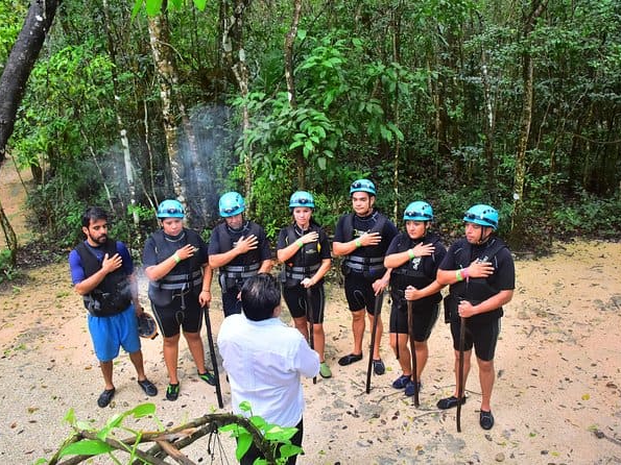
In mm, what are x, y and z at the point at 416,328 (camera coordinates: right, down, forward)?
(1005, 911, 4356)

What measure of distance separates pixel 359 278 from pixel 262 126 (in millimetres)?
2114

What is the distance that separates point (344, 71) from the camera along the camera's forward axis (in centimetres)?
589

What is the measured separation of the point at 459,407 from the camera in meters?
3.97

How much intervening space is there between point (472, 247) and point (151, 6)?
10.3 feet

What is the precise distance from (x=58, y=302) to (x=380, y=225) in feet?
17.9

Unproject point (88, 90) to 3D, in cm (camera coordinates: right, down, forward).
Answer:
(-381, -244, 793)

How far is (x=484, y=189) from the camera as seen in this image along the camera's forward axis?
1006 cm

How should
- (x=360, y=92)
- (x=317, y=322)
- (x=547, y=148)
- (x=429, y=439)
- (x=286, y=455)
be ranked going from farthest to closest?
(x=547, y=148) > (x=360, y=92) > (x=317, y=322) > (x=429, y=439) > (x=286, y=455)

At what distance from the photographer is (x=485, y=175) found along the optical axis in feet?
35.8

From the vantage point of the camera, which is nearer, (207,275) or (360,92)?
(207,275)

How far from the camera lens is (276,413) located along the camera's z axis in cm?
272

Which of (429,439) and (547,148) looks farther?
(547,148)

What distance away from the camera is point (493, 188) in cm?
978

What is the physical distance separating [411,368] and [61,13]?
355 inches

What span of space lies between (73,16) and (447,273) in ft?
29.5

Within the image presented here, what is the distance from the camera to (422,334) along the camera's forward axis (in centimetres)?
437

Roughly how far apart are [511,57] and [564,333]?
15.0 ft

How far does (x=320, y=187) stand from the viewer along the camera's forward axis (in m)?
7.68

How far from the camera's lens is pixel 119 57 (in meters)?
8.93

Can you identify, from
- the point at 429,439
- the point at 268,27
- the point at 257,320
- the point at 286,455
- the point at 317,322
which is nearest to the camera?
the point at 286,455

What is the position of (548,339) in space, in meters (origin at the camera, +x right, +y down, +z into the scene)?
(2.91, 1.31, 5.64)

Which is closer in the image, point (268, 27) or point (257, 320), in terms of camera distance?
point (257, 320)
